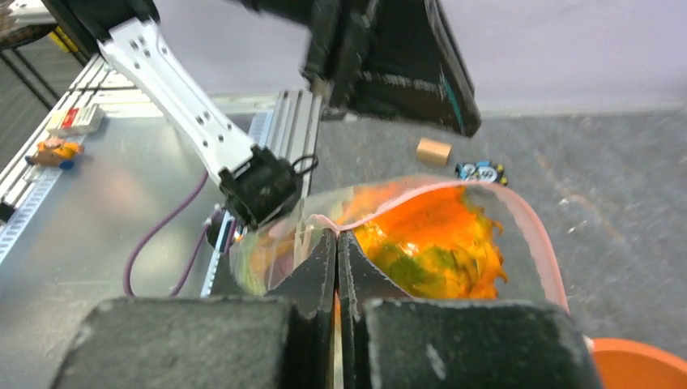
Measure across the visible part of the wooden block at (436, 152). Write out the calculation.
True size ~ 4.9 cm
Edges: (417, 148), (448, 155)
Size in pixels = sqrt((448 - 417)**2 + (155 - 148)**2) = 32 px
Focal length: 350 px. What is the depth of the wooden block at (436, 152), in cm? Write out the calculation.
Distance = focal length * true size / size in pixels = 350 * 4.9 / 32 = 53.6 cm
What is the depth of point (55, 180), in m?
0.63
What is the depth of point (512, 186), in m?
0.53
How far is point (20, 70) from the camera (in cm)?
145.4
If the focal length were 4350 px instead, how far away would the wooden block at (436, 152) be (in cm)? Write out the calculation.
Distance = focal length * true size / size in pixels = 4350 * 4.9 / 32 = 666.1 cm
